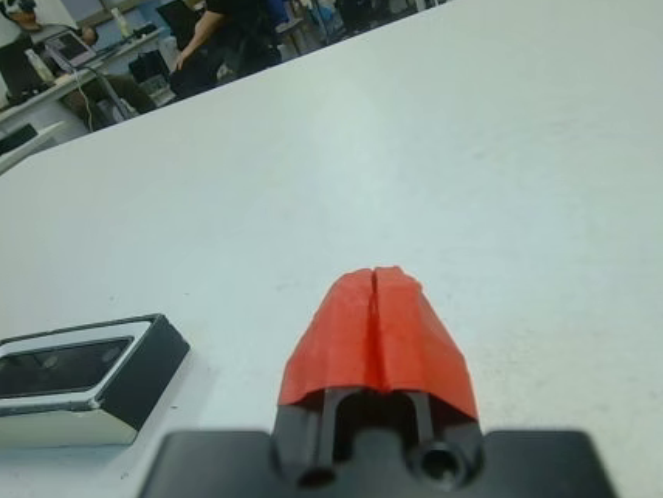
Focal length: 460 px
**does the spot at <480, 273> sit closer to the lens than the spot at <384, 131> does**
Yes.

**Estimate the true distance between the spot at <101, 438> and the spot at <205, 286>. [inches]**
3.7 inches.

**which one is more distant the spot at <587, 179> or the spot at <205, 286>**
The spot at <205, 286>.

